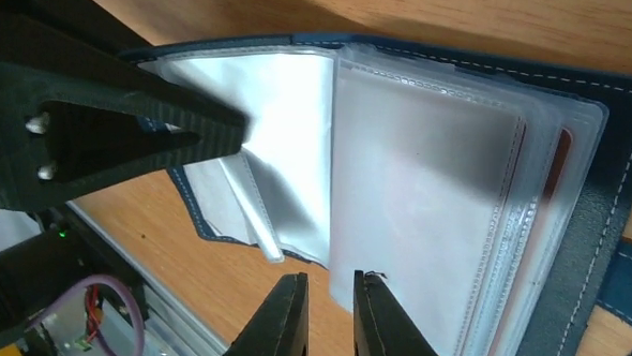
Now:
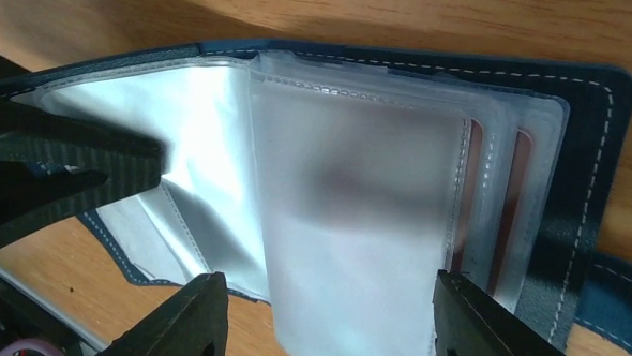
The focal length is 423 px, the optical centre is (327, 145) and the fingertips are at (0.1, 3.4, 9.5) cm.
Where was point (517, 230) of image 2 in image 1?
[552, 216]
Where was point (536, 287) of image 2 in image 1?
[564, 268]
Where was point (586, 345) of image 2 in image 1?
[605, 325]
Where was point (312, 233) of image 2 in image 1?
[375, 206]
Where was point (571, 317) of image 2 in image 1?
[594, 299]
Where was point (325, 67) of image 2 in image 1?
[401, 61]
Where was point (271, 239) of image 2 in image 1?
[339, 208]
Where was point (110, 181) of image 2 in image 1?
[202, 143]
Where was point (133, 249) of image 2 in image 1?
[207, 206]
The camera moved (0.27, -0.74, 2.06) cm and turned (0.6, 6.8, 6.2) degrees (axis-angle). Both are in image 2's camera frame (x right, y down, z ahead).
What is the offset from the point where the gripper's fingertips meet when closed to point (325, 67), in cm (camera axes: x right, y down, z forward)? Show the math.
Same point in image 1: (401, 61)
Lens distortion: too large to triangulate
Depth by eye ≈ 9.8 cm
Right of the camera = (x − centre x) × depth / focal length = (325 − 327) × 9.8 / 423 = 0.0 cm
Down from the camera = (y − centre y) × depth / focal length = (67 − 145) × 9.8 / 423 = -1.8 cm
Offset = (right, down, depth) − fingertips = (0.0, -1.8, 9.8) − (0.1, 3.4, 9.5) = (-0.1, -5.2, 0.3) cm
Between the fingers? no
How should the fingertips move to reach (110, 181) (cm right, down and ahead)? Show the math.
Same point in image 1: (202, 143)
Lens distortion: small
Without the rotation = (202, 143) rotated by (-0.6, -6.8, -6.2) degrees = (146, 164)
Parallax in x = 146 − 110 = 36 px
Pixels from centre = 146 − 327 = -181 px
Depth = (focal length × move right − pixels from centre × move ahead) / parallax = (423 × 0.27 − (-181) × 2.06) / 36 = (114.21 − (-372.86)) / 36 = 487.07 / 36 = 13.5 cm
Right of the camera = (x − centre x) × depth / focal length = (110 − 327) × 13.5 / 423 = -6.9 cm
Down from the camera = (y − centre y) × depth / focal length = (181 − 145) × 13.5 / 423 = 1.1 cm
Offset = (right, down, depth) − fingertips = (-6.9, 1.1, 13.5) − (0.1, 3.4, 9.5) = (-7.0, -2.3, 4.0) cm
Between the fingers? no
